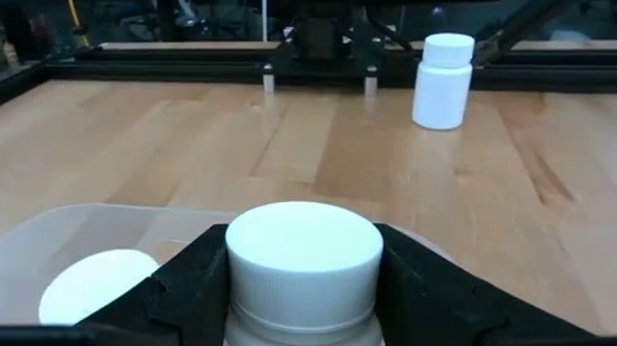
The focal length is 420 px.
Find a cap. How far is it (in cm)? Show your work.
Location: (302, 245)
Endpoints: (230, 268), (377, 268)
Size in the image = 377 - 230 = 147 px
Actual size ≈ 3.1 cm
Distance from the camera = focal length * actual size / size in the image = 420 * 3.1 / 147 = 8.9 cm
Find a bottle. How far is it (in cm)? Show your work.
Location: (302, 337)
Endpoints: (231, 301), (373, 301)
Size in the image = 373 - 231 = 142 px
Actual size ≈ 3.1 cm
Distance from the camera = focal length * actual size / size in the image = 420 * 3.1 / 142 = 9.2 cm
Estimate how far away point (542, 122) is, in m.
0.35
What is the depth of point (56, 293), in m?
0.12
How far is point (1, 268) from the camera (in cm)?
24.5
